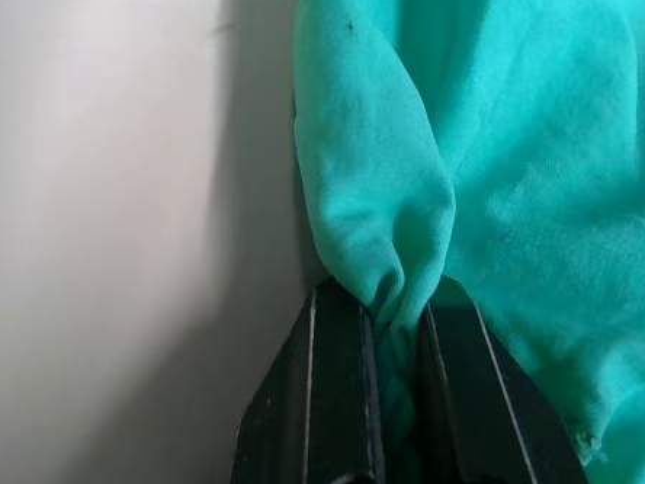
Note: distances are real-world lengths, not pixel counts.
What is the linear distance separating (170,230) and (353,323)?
1.42 inches

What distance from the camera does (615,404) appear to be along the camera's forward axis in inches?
3.27

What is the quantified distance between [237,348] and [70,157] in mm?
39

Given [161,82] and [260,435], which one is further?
[161,82]

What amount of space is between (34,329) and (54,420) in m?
0.013

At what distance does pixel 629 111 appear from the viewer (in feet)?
0.347

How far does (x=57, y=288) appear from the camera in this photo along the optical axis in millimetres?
83

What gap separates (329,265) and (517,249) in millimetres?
32

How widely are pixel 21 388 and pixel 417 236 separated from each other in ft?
0.192

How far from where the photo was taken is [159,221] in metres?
0.090

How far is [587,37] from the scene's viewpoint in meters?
0.108

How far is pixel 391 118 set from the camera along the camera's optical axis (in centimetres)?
8.4

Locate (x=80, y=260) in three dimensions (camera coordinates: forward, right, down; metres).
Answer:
(0.085, -0.036, 0.003)

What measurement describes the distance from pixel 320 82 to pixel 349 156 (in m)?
0.013

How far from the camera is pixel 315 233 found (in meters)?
0.084

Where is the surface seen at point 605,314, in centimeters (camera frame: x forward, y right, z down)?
(8.9, 4.5, 1.2)

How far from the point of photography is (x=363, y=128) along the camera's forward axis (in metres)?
0.083

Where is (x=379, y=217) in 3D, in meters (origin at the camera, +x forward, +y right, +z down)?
(0.081, 0.008, -0.004)

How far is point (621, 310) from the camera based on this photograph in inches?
3.51

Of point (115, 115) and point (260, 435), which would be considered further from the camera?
point (115, 115)

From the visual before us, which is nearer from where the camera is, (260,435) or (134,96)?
(260,435)
